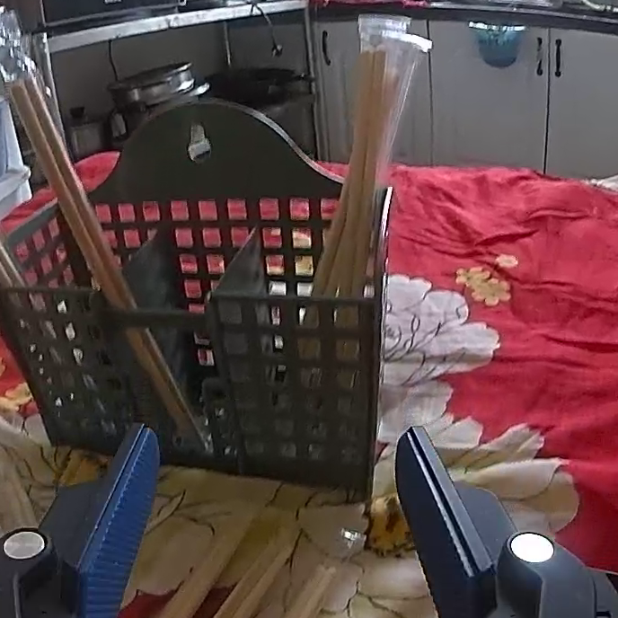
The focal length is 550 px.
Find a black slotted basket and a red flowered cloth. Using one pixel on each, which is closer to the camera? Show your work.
Black slotted basket: at (215, 213), depth ≈ 26.6 cm
Red flowered cloth: at (598, 350), depth ≈ 29.3 cm
Comparison: 26.6 < 29.3
Answer: black slotted basket
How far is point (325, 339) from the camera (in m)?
0.20
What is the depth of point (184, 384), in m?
0.25
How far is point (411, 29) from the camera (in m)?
1.65
